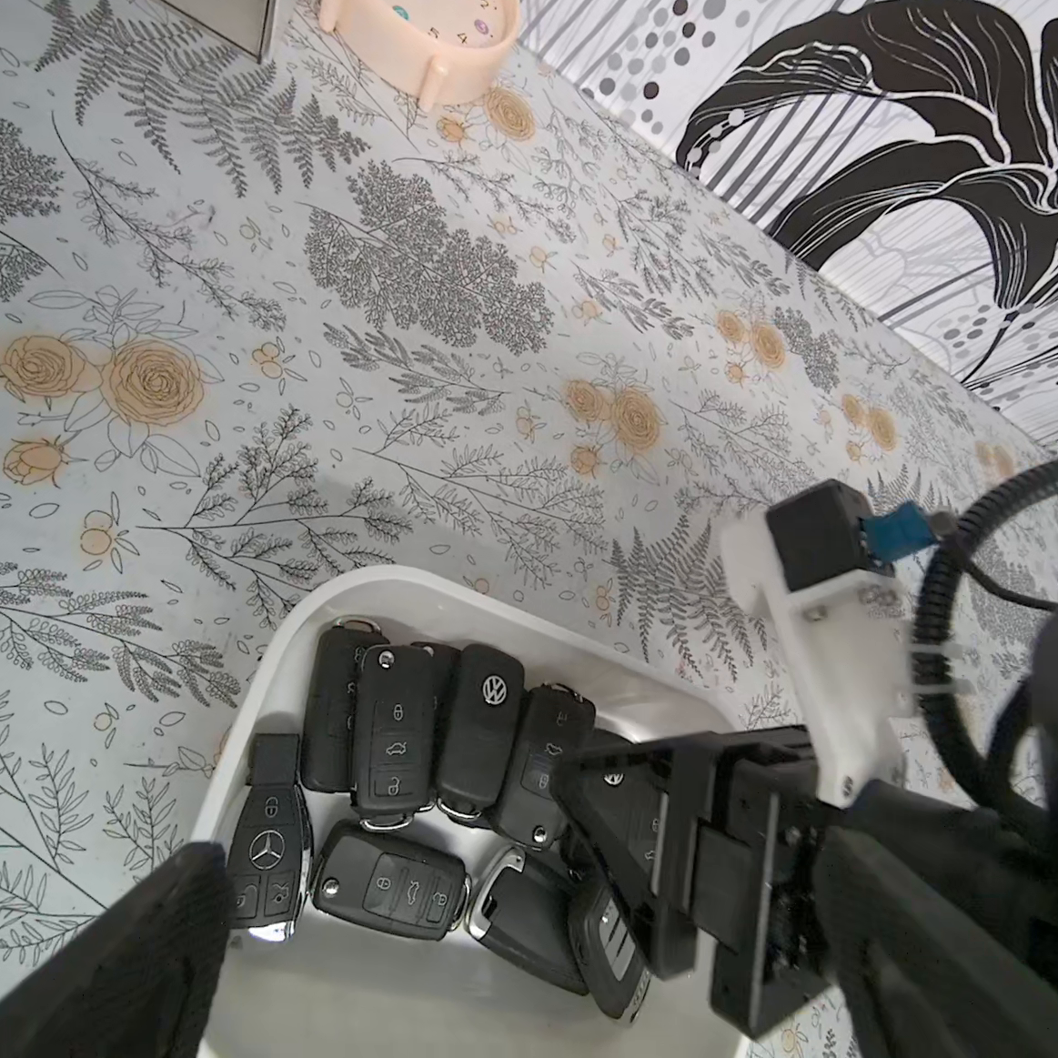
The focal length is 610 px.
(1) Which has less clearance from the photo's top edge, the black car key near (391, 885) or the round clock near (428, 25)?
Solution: the round clock
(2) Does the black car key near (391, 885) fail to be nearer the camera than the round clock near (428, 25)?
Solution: no
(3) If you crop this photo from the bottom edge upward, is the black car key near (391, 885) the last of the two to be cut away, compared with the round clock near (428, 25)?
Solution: no
